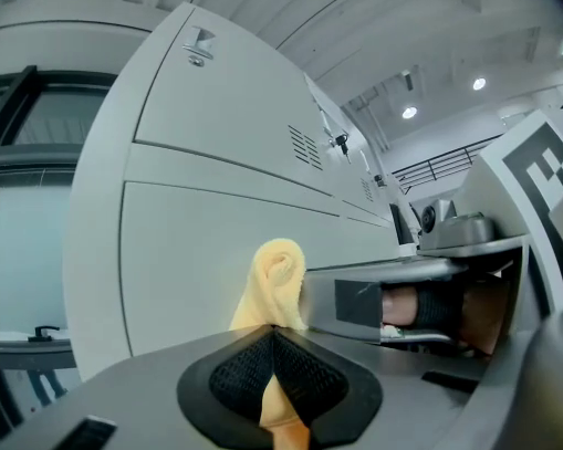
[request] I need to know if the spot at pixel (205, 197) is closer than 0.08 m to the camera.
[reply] no
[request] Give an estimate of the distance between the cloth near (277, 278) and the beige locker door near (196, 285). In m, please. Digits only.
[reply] 0.052
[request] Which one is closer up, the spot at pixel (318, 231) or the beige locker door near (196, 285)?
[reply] beige locker door near (196, 285)
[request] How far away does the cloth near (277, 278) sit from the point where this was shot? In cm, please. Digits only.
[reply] 8.7
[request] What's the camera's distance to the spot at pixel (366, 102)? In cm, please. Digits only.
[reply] 376.7
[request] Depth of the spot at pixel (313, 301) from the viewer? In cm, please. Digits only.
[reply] 7.8
